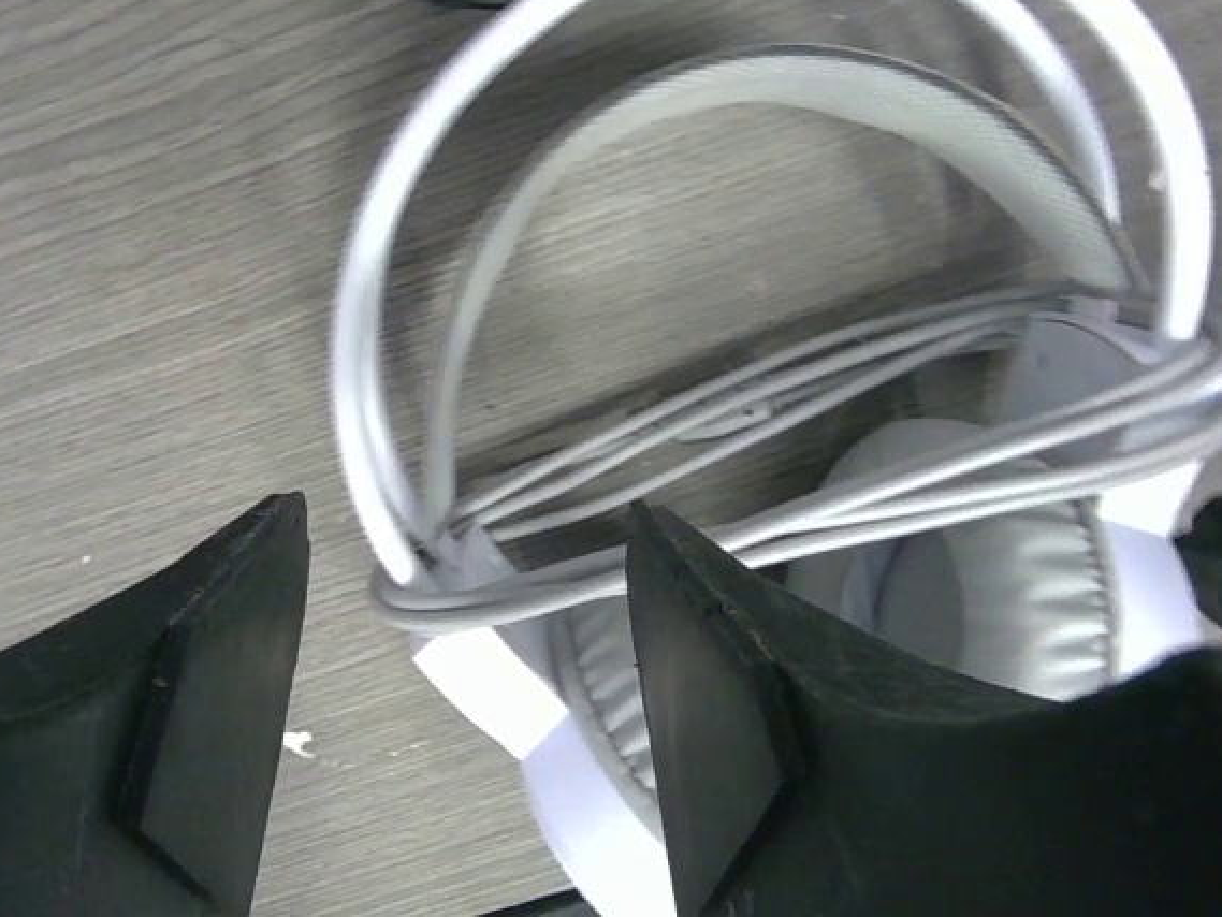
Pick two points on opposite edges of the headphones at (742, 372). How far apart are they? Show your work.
Physical size ≈ 16.6 cm
Opposite edges: (378, 558), (1201, 138)
Apparent size = √((1201 - 378)² + (558 - 138)²) = 924 px
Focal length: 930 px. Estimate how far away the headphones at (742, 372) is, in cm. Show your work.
Depth = focal length × physical size / apparent size = 930 × 16.6 / 924 = 16.7 cm
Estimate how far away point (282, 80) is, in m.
0.197
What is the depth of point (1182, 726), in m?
0.037
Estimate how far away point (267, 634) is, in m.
0.120
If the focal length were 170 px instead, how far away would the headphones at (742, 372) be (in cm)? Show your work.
Depth = focal length × physical size / apparent size = 170 × 16.6 / 924 = 3.1 cm
